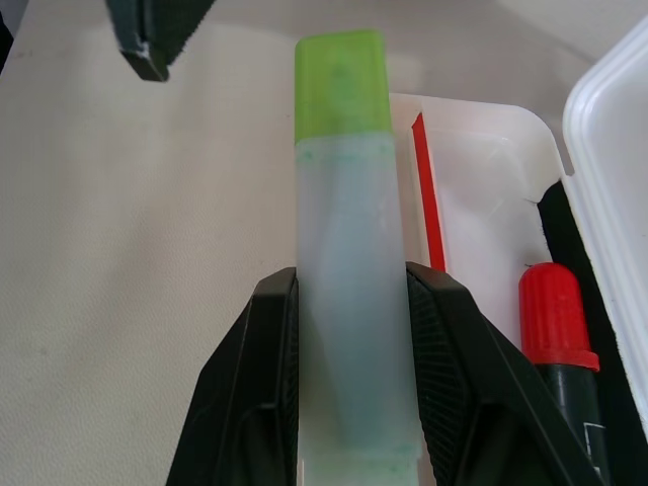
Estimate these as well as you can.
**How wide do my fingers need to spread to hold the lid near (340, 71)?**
2.3 centimeters

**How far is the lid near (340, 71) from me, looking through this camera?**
9.8 centimeters

